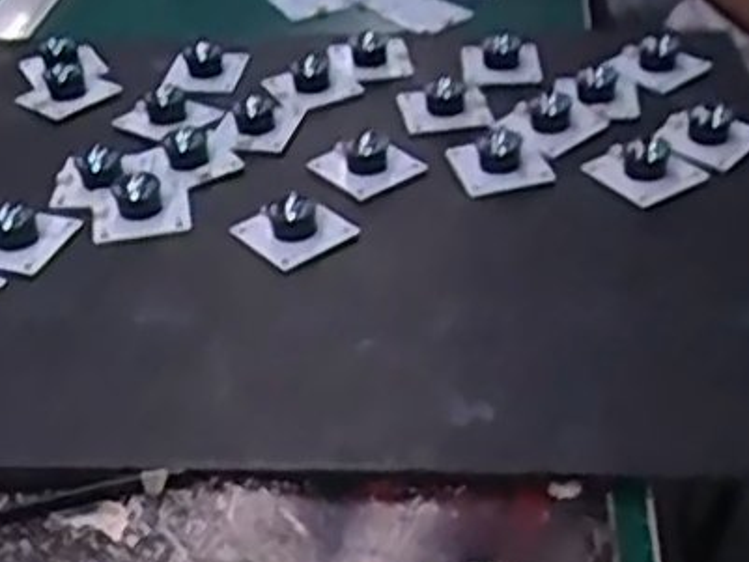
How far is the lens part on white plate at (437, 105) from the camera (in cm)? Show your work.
Edge pixels: (398, 109), (486, 98)
Physical size ~ 4.7 cm
Size in the image = sqrt((486 - 398)**2 + (109 - 98)**2) = 89 px
Focal length ~ 1160 px
Distance = focal length * physical size / size in the image = 1160 * 4.7 / 89 = 61.3 cm
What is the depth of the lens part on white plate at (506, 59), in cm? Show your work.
Edge pixels: (460, 61), (539, 57)
Physical size ~ 4.4 cm
Size in the image = sqrt((539 - 460)**2 + (61 - 57)**2) = 79 px
Distance = focal length * physical size / size in the image = 1160 * 4.4 / 79 = 64.6 cm
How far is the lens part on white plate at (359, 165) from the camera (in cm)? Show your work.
Edge pixels: (306, 166), (427, 169)
Physical size ~ 5.9 cm
Size in the image = sqrt((427 - 306)**2 + (169 - 166)**2) = 121 px
Distance = focal length * physical size / size in the image = 1160 * 5.9 / 121 = 56.6 cm
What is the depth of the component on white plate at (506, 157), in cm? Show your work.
Edge pixels: (465, 192), (542, 155)
Physical size ~ 4.2 cm
Size in the image = sqrt((542 - 465)**2 + (192 - 155)**2) = 85 px
Distance = focal length * physical size / size in the image = 1160 * 4.2 / 85 = 57.3 cm
